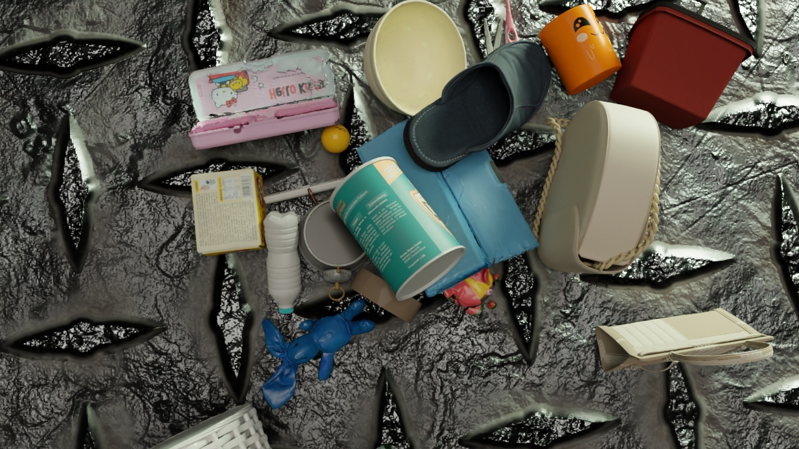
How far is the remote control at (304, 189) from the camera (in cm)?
78.8
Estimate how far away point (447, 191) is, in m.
0.732
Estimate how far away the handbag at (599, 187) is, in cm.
71.0
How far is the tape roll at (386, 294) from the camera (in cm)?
74.5
